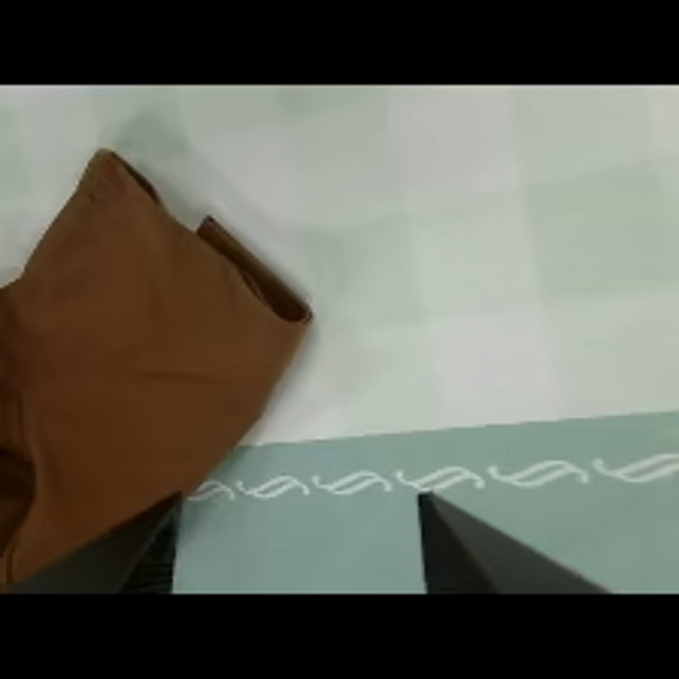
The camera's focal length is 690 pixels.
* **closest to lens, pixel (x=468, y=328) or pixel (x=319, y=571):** pixel (x=468, y=328)
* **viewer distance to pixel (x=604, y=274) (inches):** 9.3
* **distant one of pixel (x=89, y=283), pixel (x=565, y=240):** pixel (x=89, y=283)
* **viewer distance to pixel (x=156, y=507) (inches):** 7.1
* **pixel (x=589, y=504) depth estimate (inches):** 9.9
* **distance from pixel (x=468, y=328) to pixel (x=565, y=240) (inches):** 1.7
